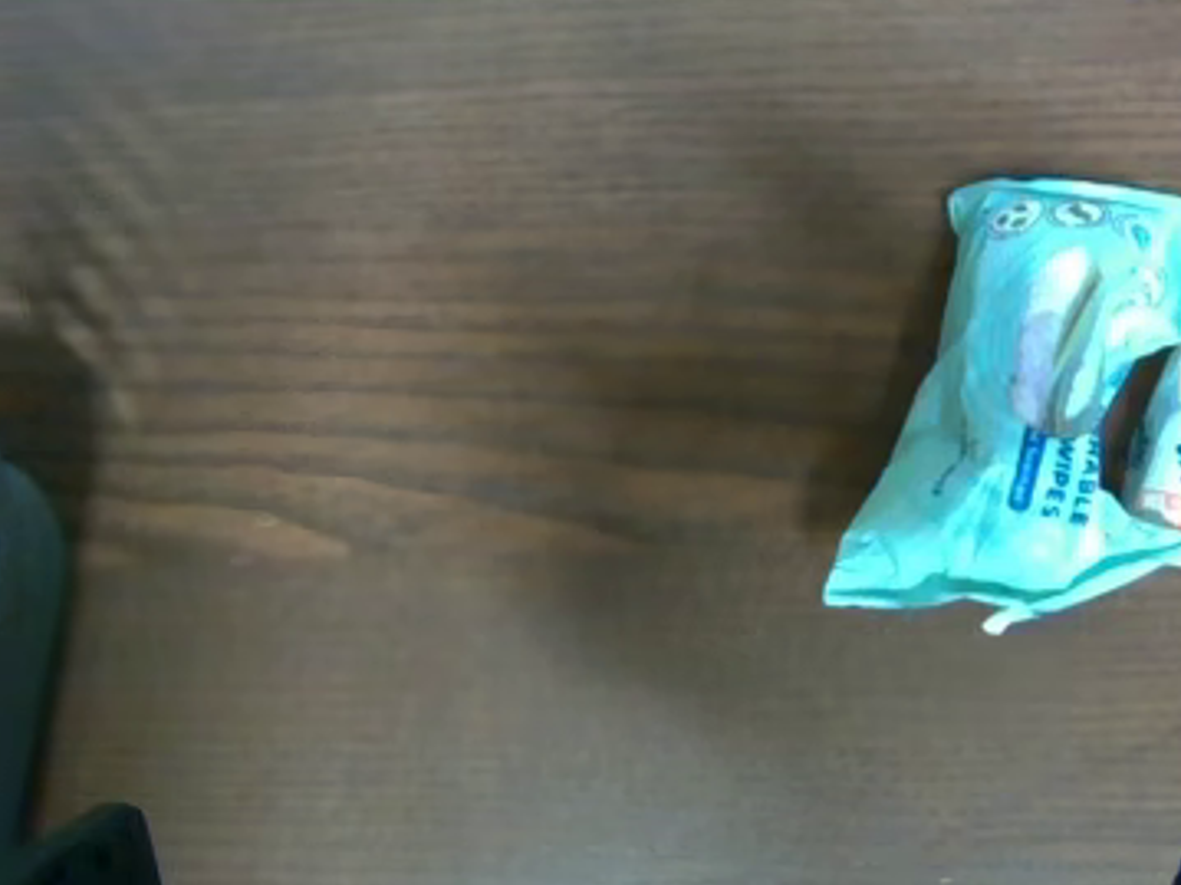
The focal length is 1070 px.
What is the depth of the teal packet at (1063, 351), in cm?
25.5
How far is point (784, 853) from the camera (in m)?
0.253
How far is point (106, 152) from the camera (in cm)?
32.0
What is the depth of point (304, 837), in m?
0.264
